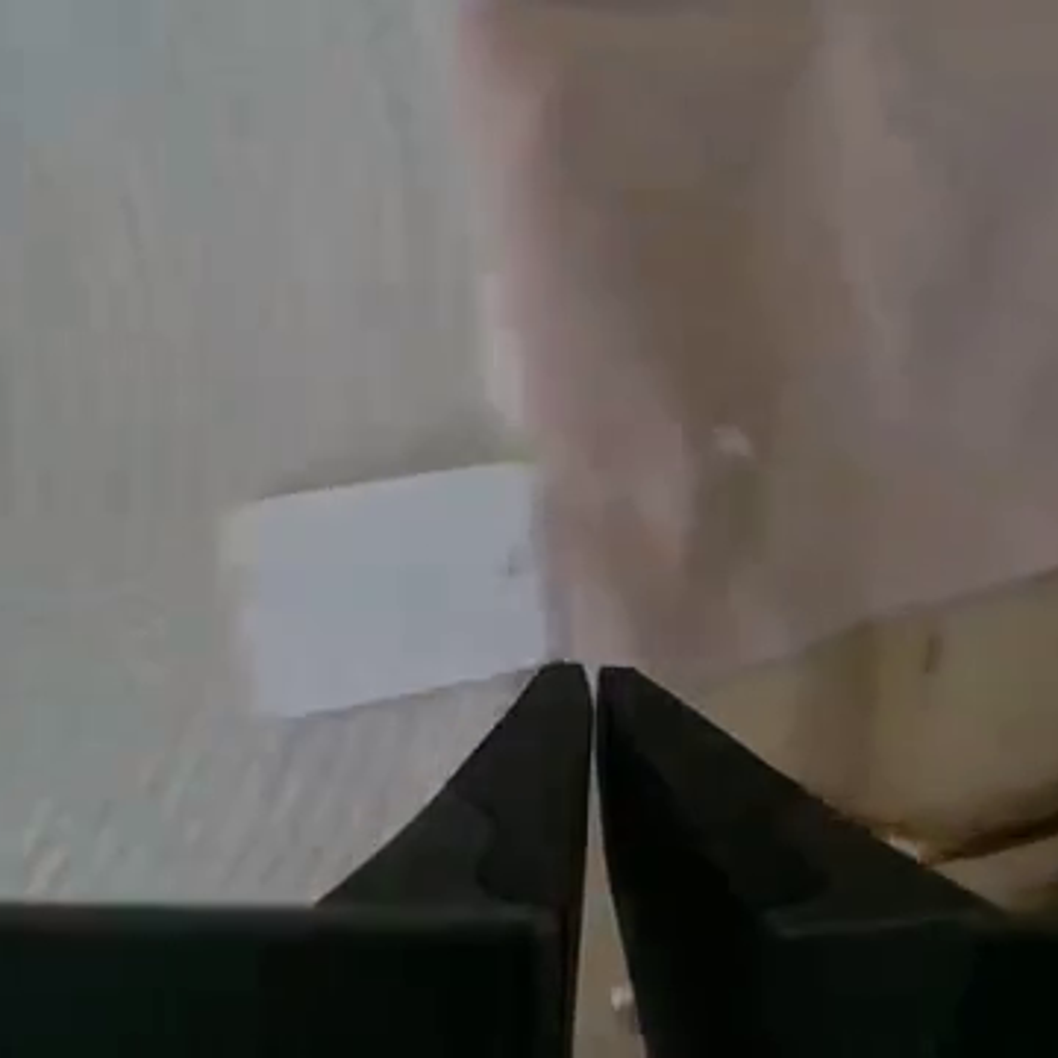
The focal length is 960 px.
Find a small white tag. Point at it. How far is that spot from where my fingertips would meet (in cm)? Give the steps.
Where the fingertips would meet: at (589, 704), depth ≈ 11.0 cm
Small white tag: at (386, 568), depth ≈ 16.0 cm
Ahead = object depth - fingertip depth = 16.0 - 11.0 = 5.0 cm
Right of the fingertips ≈ -2.9 cm
Down from the fingertips ≈ -1.4 cm
Distance = sqrt(ahead^2 + right^2 + down^2) = sqrt(5.0^2 + (-2.9)^2 + (-1.4)^2) = 5.9 cm
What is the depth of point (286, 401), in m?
0.151
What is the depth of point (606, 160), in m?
0.164
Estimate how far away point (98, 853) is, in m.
0.151
